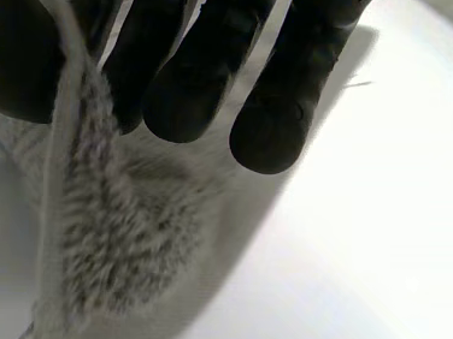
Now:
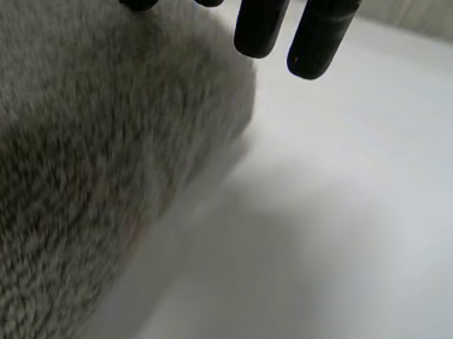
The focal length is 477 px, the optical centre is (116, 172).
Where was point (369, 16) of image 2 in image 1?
out of view
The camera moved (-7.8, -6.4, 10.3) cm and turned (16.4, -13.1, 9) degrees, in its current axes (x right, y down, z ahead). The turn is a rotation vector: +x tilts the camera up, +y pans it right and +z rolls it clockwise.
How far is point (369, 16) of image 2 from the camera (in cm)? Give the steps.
Match in image 1: out of view, so can't triangulate
Depth ~ 60.9 cm
